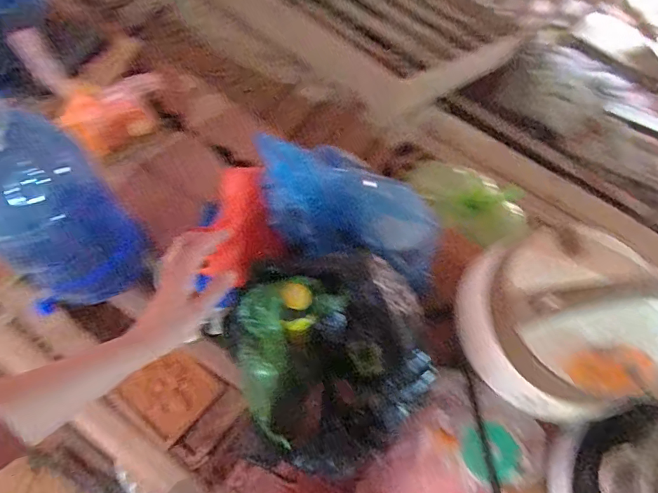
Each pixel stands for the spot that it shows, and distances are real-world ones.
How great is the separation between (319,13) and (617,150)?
1.33 meters

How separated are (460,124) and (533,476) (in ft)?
3.11

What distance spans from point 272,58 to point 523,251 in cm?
94.0

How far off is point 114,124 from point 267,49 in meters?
0.59

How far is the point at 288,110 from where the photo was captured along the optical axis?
1300mm

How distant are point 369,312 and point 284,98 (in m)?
0.87

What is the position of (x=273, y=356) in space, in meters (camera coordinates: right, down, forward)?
(-0.074, 0.146, 0.606)

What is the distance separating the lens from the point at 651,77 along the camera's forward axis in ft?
6.04

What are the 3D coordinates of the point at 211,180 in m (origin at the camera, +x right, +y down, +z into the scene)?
(-0.239, -0.136, 0.937)

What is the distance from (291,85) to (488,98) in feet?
3.25

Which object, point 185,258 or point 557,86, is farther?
point 557,86

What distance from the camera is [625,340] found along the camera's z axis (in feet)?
1.69

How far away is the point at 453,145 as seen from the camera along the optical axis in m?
1.35

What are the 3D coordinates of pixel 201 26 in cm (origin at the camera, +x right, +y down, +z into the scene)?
(-37.6, -65.1, 136.0)

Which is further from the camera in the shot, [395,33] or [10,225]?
[395,33]

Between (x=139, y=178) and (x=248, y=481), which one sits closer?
(x=248, y=481)

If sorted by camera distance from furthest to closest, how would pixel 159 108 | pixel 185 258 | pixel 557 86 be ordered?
pixel 557 86 > pixel 159 108 > pixel 185 258

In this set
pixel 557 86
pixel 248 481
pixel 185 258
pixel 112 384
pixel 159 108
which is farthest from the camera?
pixel 557 86

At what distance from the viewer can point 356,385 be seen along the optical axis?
2.002 feet

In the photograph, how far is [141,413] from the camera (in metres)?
0.78

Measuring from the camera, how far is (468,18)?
199.8 centimetres

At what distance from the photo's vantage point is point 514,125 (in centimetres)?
190.6

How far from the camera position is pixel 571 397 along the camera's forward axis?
0.53 metres
